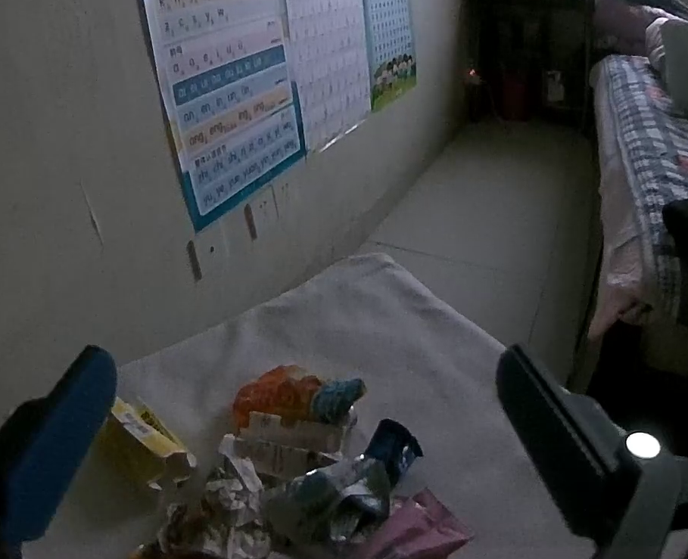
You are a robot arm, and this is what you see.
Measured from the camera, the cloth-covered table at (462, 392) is 45.6 cm away.
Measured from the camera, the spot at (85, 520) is 34.5 cm away.
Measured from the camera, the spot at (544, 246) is 138.2 cm away.
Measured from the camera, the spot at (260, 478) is 36.3 cm away.
